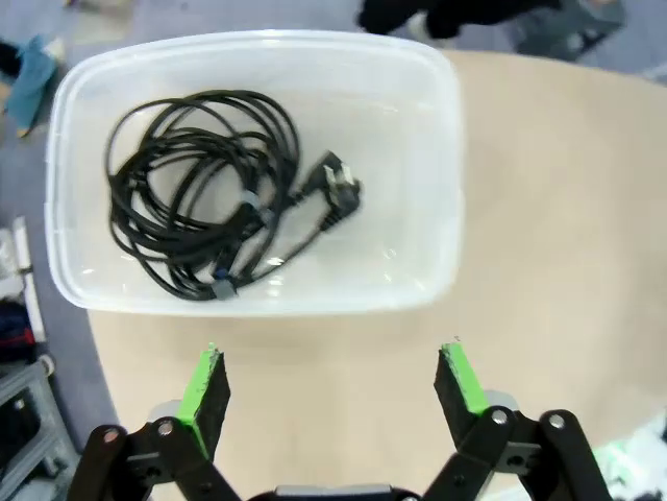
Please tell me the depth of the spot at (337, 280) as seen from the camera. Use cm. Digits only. 38.9
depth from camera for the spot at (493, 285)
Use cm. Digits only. 40.8
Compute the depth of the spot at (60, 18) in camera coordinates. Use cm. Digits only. 107.5
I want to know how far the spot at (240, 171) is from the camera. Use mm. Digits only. 317
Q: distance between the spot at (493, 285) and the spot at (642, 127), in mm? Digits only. 356
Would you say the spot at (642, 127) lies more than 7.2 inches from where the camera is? yep
